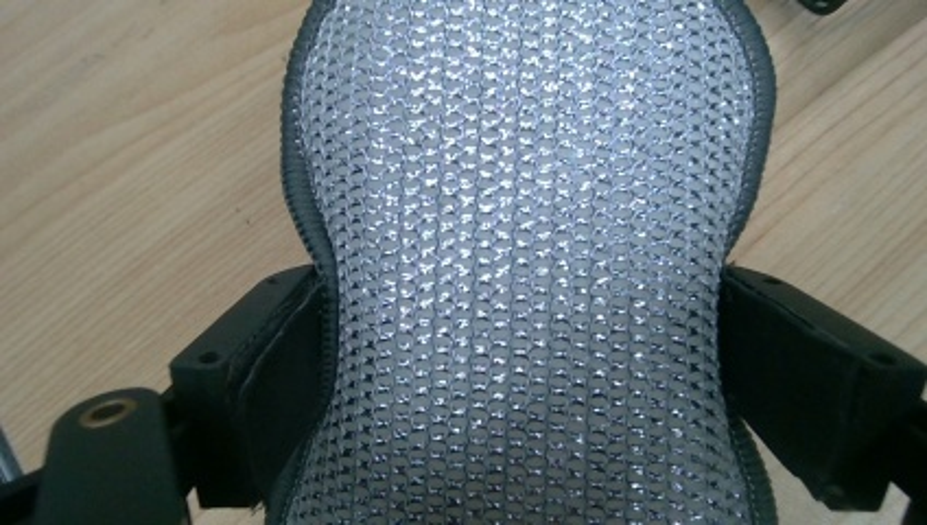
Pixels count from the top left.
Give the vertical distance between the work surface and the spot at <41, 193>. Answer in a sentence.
Its height is 0.0 centimeters.
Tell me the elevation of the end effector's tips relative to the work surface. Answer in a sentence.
The drop is 3.3 centimeters.
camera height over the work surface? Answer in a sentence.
The camera is at 14.7 centimeters.
